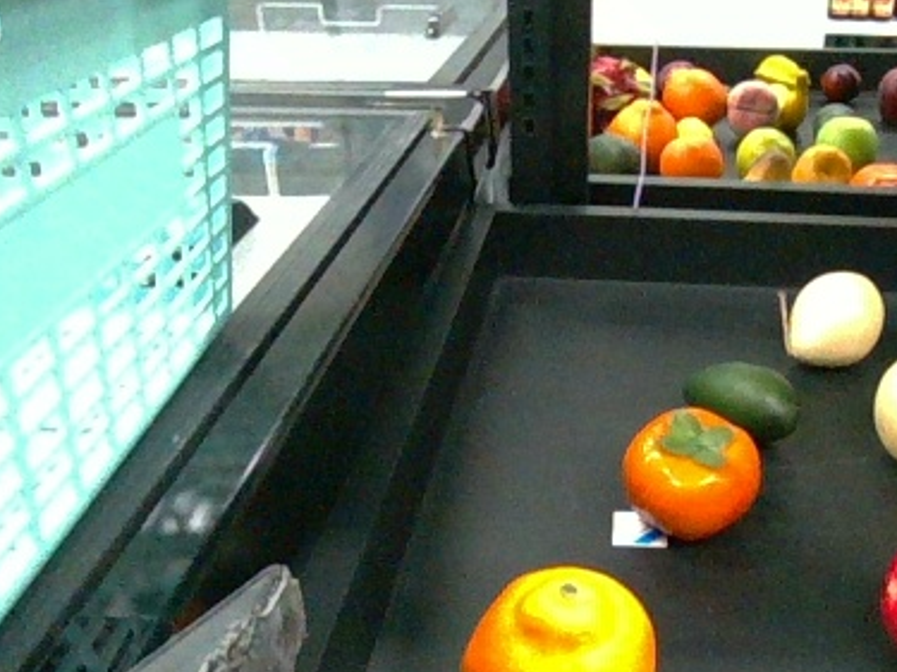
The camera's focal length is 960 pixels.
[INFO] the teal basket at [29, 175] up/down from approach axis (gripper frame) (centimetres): down 2.2
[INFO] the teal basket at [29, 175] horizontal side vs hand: left
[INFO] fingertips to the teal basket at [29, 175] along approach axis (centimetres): 23.5
